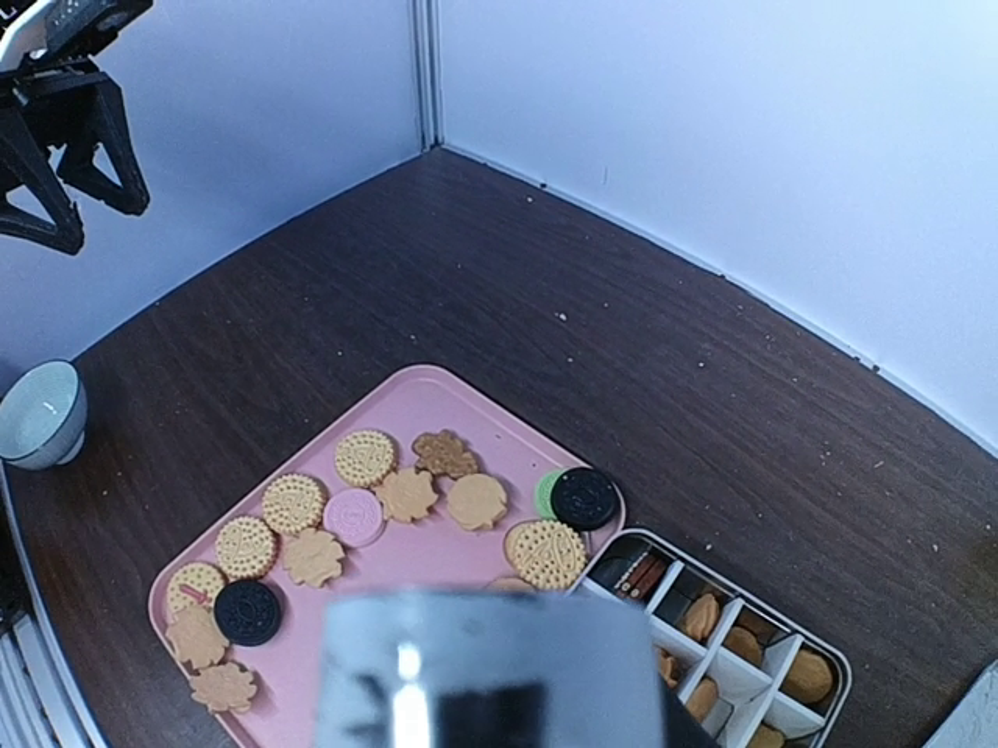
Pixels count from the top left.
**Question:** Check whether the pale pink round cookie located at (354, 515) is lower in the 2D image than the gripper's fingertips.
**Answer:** no

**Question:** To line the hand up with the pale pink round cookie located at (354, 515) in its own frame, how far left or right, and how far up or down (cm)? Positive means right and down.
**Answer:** [-10.9, 14.9]

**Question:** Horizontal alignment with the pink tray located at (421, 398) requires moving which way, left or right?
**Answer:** left

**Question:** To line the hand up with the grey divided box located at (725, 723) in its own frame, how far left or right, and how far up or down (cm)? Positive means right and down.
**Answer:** [13.4, 21.8]

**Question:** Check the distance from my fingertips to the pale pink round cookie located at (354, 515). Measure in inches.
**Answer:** 11.3

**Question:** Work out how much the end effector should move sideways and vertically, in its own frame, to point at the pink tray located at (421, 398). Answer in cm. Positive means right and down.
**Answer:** [-7.2, 10.6]

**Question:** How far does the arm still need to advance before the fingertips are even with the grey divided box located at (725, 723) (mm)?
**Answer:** 86

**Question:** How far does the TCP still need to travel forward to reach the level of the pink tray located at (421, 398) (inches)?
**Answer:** 12.6

